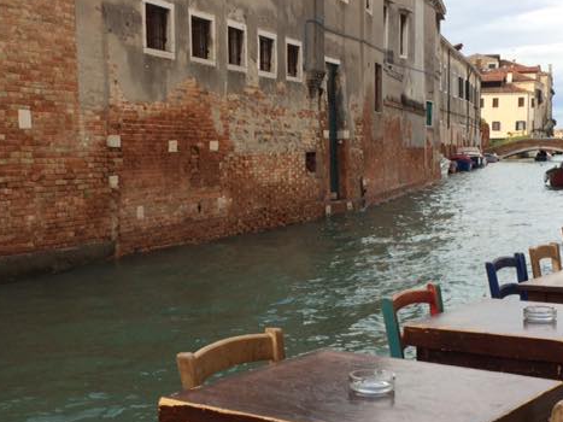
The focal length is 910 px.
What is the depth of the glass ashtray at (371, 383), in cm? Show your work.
Opposite edges: (348, 383), (395, 383)
True span ≈ 12.6 cm
Apparent span = 395 - 348 = 47 px
Depth = focal length * true span / apparent span = 910 * 12.6 / 47 = 244.0 cm
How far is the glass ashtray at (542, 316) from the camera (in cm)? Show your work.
Opposite edges: (522, 315), (557, 315)
True span ≈ 12.8 cm
Apparent span = 557 - 522 = 35 px
Depth = focal length * true span / apparent span = 910 * 12.8 / 35 = 332.8 cm
